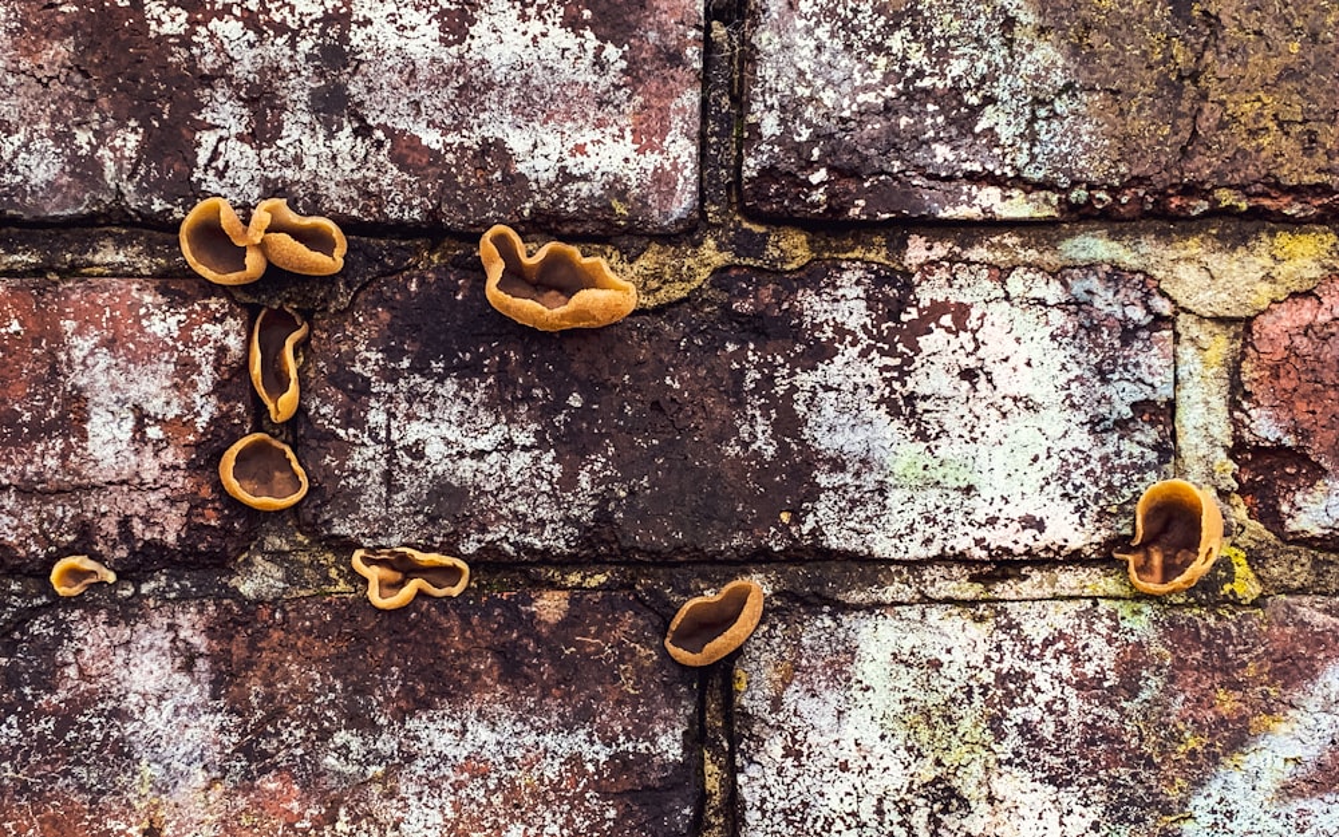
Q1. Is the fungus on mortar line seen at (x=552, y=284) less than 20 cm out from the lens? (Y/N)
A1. N.

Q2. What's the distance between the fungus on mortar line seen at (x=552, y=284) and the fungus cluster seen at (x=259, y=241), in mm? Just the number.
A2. 71

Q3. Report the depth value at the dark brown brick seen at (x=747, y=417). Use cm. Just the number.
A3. 32.9

